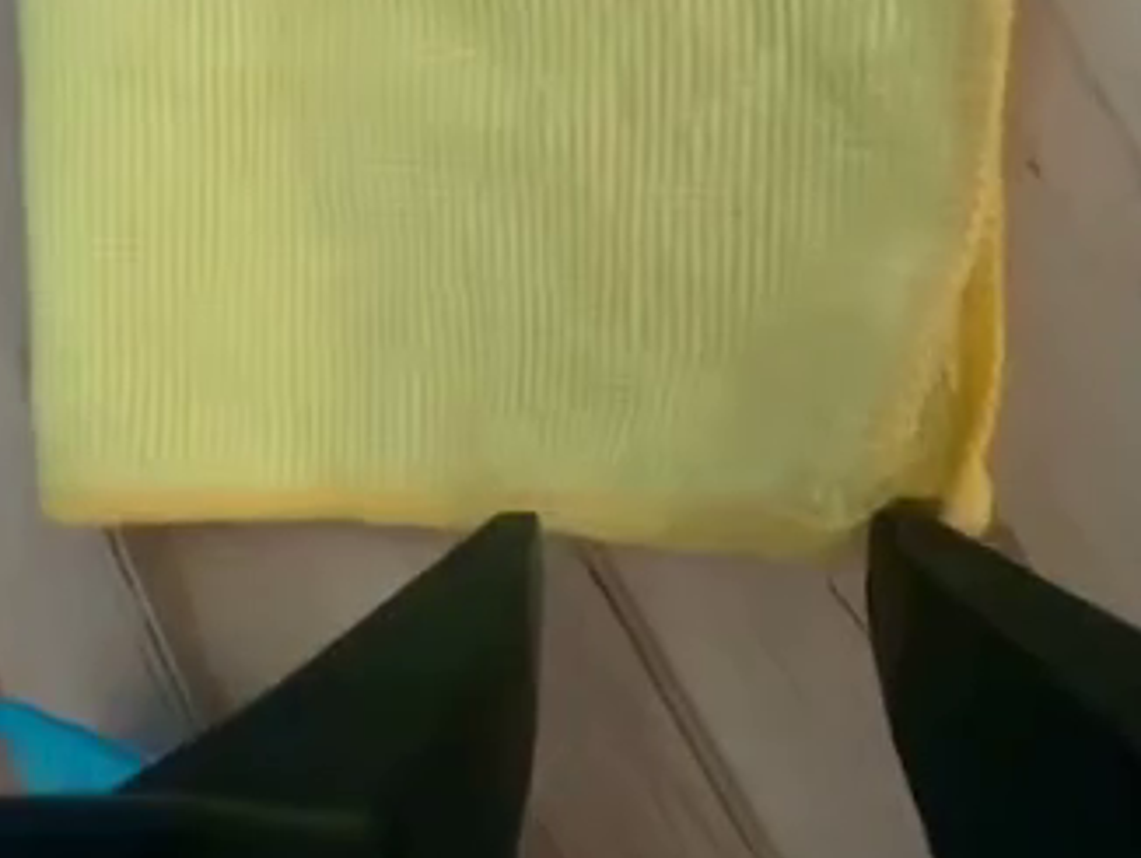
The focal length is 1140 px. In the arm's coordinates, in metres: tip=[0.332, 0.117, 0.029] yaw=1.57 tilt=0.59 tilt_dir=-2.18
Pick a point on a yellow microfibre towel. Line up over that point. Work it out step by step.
Yellow microfibre towel: pixel (512, 8)
Spot straight below the gripper: (813, 514)
Offset right in the picture ≈ -0.038 m
Offset up in the picture ≈ 0.063 m
Picture right, in the arm's axes = (cos(yaw), sin(yaw)) = (cos(1.57), sin(1.57)) = (0.001, 1.000)
Picture up, in the arm's axes = (-sin(yaw), cos(yaw)) = (-1.000, 0.001)
Move = offset right · picture right + offset up · picture up = -0.038 · (0.001, 1.000) + 0.063 · (-1.000, 0.001) = (-0.063, -0.038) m
New position = tip + move = (0.332, 0.117) + (-0.063, -0.038) = (0.269, 0.079) m
Distance to move = √((-0.063)² + (-0.038)²) = 0.074 m
Lined up to begin with (within 0.02 m)? 0.074 ≥ 0.02, so no
